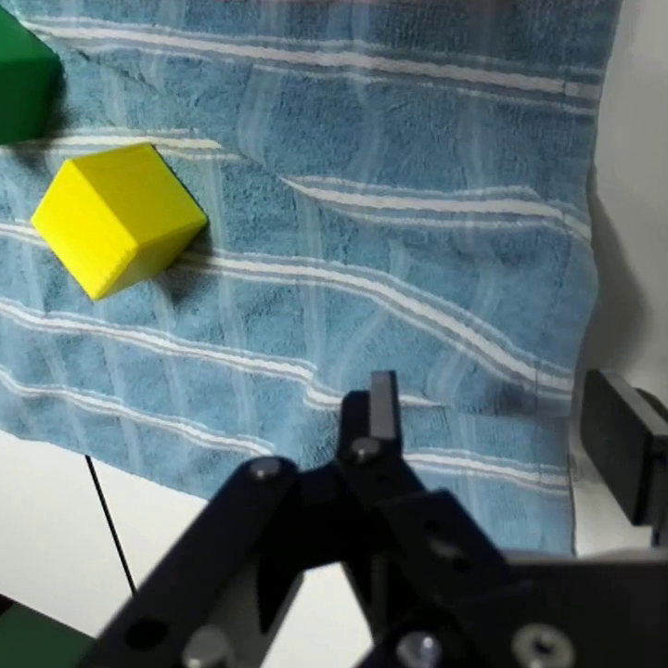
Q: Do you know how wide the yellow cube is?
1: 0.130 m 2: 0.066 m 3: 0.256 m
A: 2
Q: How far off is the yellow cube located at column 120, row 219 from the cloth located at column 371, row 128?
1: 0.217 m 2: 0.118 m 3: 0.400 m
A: 2
